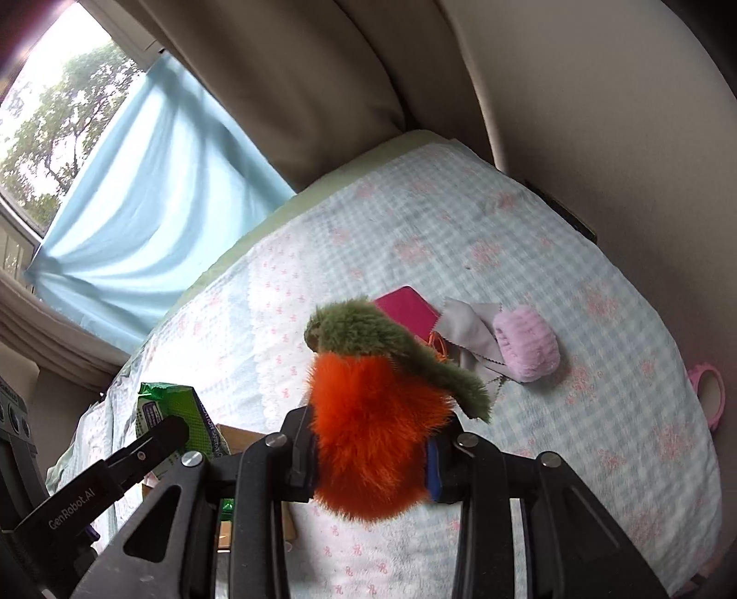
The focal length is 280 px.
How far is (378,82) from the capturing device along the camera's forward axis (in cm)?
48.8

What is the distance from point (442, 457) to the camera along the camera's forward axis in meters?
0.07

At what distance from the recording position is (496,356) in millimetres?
286

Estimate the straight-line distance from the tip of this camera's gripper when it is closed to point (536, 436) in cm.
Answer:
22.0

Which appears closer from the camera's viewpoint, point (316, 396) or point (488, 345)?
point (316, 396)

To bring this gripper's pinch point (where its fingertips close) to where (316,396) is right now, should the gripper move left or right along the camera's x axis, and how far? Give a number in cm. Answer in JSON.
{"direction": "left", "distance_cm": 1.9}

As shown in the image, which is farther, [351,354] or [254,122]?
[254,122]

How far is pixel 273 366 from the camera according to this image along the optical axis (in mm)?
450

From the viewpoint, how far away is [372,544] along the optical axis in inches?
10.01

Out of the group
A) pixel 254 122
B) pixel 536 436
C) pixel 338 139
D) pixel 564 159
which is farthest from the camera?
pixel 338 139

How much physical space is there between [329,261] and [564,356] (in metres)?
0.40

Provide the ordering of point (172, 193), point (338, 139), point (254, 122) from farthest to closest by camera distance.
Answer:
point (172, 193), point (338, 139), point (254, 122)

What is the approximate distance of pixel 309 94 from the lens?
0.48 metres

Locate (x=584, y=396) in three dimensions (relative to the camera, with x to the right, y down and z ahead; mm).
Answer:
(226, 85, 225)

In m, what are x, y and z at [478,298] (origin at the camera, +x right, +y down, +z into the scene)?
(0.137, -0.021, 0.335)

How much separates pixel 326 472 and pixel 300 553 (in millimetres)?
357

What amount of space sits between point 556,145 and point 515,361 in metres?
0.47

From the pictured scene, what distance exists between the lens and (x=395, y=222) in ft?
1.51

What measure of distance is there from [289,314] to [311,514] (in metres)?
0.33

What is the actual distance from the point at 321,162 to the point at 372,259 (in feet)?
1.33

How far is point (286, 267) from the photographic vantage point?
1.792 feet

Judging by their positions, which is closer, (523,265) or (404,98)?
(523,265)

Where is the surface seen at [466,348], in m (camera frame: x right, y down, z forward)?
(0.105, 0.035, 0.291)

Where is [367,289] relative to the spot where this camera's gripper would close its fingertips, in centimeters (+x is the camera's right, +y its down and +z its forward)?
(-0.3, -7.6, 29.8)

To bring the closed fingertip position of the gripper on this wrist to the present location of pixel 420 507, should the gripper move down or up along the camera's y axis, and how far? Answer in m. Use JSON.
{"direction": "down", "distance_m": 0.176}

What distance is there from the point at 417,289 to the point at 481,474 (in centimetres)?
33.7

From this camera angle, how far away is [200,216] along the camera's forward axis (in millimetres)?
833
